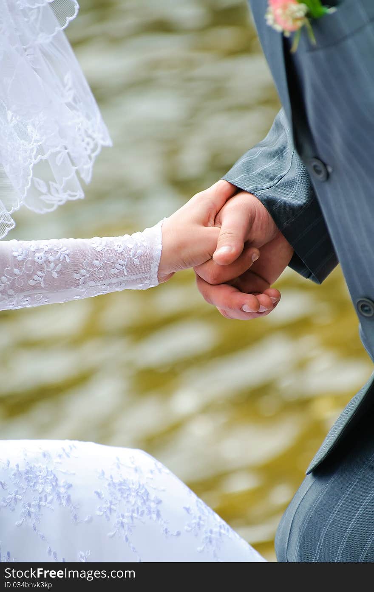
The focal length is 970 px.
the suit sleeve at (x=288, y=198) range from camera (cm):
92.0
